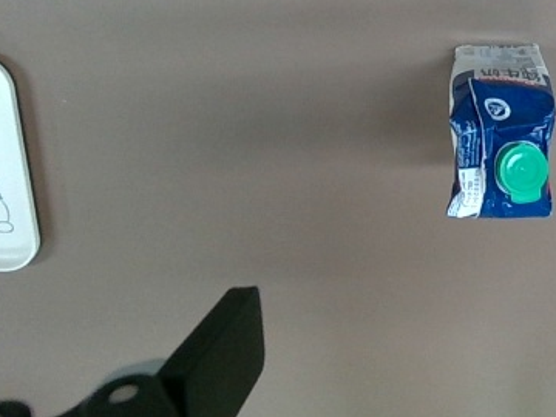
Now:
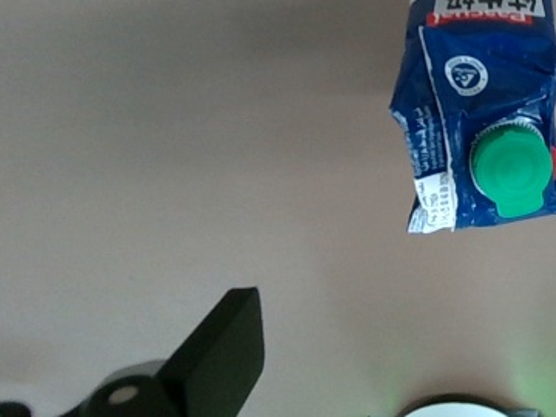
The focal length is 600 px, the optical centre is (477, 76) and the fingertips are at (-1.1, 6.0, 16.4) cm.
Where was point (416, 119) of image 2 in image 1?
[466, 127]
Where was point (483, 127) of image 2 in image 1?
[505, 142]
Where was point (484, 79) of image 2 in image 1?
[508, 112]
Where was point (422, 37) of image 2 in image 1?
[470, 84]
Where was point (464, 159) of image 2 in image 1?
[491, 160]
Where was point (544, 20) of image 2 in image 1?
[546, 86]
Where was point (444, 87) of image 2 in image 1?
[483, 112]
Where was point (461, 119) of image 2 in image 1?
[493, 133]
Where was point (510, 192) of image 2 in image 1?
[520, 185]
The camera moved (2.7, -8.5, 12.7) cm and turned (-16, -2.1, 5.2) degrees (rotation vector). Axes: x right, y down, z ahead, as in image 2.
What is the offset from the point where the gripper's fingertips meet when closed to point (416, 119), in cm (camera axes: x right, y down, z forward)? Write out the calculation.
In image 1: (466, 127)
Lens distortion: small
Corrected for the turn = (466, 127) rotated by (16, 2.1, -5.2) degrees = (485, -42)
Shift in y = -42 − 119 = -161 px
Pixels from centre = -42 − 76 = -118 px
Depth = (focal length × move down − pixels from centre × move ahead) ÷ shift = (600 × (-8.5) − (-118) × 12.7) ÷ (-161) = (-5100 − (-1498.6)) ÷ (-161) = -3601.4 ÷ (-161) = 22.4 cm
Right of the camera = (x − centre x) × depth ÷ focal length = (416 − 477) × 22.4 ÷ 600 = -2.3 cm
Down from the camera = (y − centre y) × depth ÷ focal length = (119 − 76) × 22.4 ÷ 600 = 1.6 cm
From the fingertips = (right, down, depth) − fingertips = (-2.3, 1.6, 22.4) − (-1.1, 6.0, 16.4) = (-1.2, -4.4, 6.0) cm
Would the fingertips close on that exact spot? no
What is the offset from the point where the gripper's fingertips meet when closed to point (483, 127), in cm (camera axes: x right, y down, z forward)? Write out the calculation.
In image 1: (505, 142)
Lens distortion: small
Corrected for the turn = (505, 142) rotated by (16, 2.1, -5.2) degrees = (526, -31)
Shift in y = -31 − 127 = -158 px
Pixels from centre = -31 − 76 = -107 px
Depth = (focal length × move down − pixels from centre × move ahead) ÷ shift = (600 × (-8.5) − (-107) × 12.7) ÷ (-158) = (-5100 − (-1358.9)) ÷ (-158) = -3741.1 ÷ (-158) = 23.7 cm
Right of the camera = (x − centre x) × depth ÷ focal length = (483 − 477) × 23.7 ÷ 600 = 0.2 cm
Down from the camera = (y − centre y) × depth ÷ focal length = (127 − 76) × 23.7 ÷ 600 = 2.0 cm
From the fingertips = (right, down, depth) − fingertips = (0.2, 2.0, 23.7) − (-1.1, 6.0, 16.4) = (1.3, -4.0, 7.3) cm
Would the fingertips close on that exact spot? no
